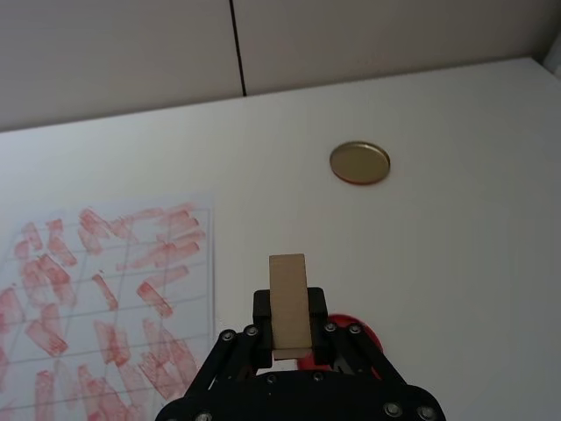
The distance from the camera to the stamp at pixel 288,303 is 6.4 inches.
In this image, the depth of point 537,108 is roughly 16.4 inches.
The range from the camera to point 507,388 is 9.3 inches.
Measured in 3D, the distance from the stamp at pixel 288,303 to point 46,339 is 9.1 inches.
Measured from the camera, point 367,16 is 16.6 inches away.
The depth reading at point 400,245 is 12.4 inches.
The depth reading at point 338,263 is 12.0 inches.
